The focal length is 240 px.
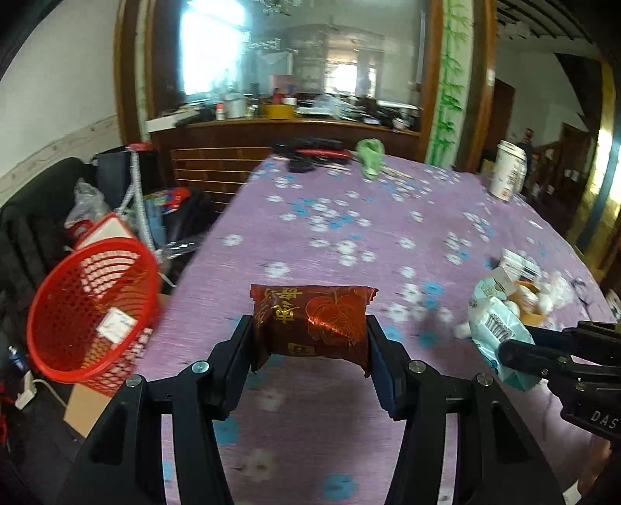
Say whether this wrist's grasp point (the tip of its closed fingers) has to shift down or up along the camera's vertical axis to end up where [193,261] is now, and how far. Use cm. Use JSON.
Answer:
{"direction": "up", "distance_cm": 3.1}

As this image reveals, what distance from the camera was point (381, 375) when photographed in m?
0.080

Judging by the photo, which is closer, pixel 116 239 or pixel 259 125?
pixel 116 239

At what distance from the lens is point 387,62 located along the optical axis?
70.4cm

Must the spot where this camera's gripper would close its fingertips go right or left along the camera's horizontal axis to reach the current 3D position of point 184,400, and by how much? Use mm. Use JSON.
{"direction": "left", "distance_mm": 39}

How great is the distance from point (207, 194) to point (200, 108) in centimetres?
40.4

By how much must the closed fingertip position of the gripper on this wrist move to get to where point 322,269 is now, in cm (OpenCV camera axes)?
(1.6, -2.1, 14.9)

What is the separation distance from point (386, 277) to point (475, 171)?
91.9 centimetres

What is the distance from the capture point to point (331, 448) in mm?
133

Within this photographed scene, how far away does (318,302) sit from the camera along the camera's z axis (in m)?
0.103

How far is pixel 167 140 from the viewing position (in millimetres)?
873

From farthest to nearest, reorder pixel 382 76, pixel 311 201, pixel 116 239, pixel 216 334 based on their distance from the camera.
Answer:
pixel 382 76, pixel 311 201, pixel 116 239, pixel 216 334

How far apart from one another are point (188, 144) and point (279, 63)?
1.761ft

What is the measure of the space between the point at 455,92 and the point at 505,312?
110.7 centimetres

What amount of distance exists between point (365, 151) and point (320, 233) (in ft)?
1.214

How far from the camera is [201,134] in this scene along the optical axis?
83.6cm

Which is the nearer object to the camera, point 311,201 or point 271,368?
point 271,368

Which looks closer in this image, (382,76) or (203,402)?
(203,402)

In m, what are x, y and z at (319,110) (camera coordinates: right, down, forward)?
(0.040, -0.559, 0.775)

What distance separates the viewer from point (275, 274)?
0.270m

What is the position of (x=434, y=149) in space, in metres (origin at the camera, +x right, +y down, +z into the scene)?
(0.585, -0.505, 0.915)

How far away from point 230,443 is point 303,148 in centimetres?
61.5

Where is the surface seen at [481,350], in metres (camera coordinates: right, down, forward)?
(0.116, 0.062, 0.120)

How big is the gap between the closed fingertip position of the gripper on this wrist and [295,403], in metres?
0.085

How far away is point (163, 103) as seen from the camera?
83.1cm

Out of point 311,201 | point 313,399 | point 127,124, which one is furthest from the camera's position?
point 127,124

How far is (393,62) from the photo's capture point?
0.700 m
